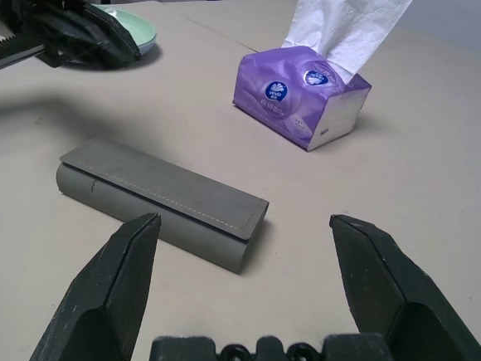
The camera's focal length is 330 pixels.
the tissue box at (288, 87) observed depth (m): 0.341
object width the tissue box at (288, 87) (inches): 3.5
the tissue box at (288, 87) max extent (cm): 15.0
